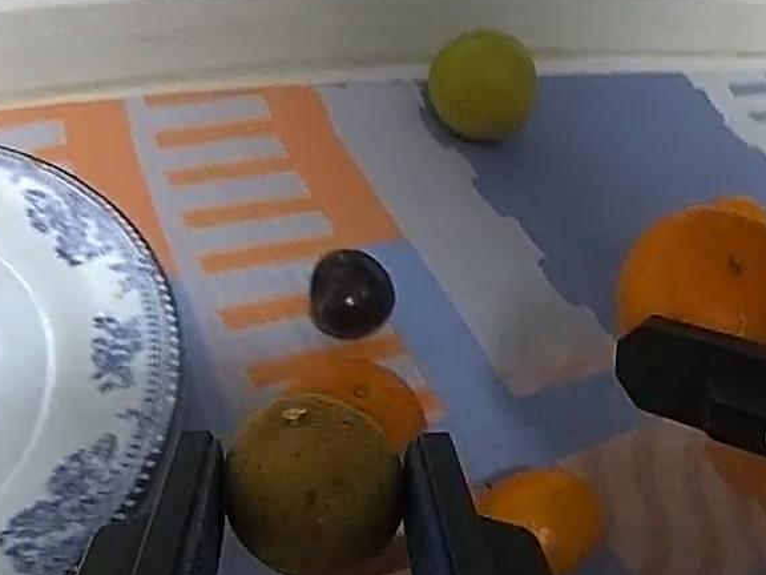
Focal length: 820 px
1. If this photo were rotated 180 degrees, which would then sit nearer the bottom edge, the green fruit at [480, 85] or the dark round fruit at [347, 289]?
1. the dark round fruit
2. the green fruit
2. the green fruit
2. If you stood facing the lens, would the green fruit at [480, 85] be on your right compared to the dark round fruit at [347, 289]?
1. yes
2. no
2. no
3. In 'from the camera, the green fruit at [480, 85] is on the ___ of the dark round fruit at [347, 289]', which option is incorrect, left or right?
1. left
2. right
1. left
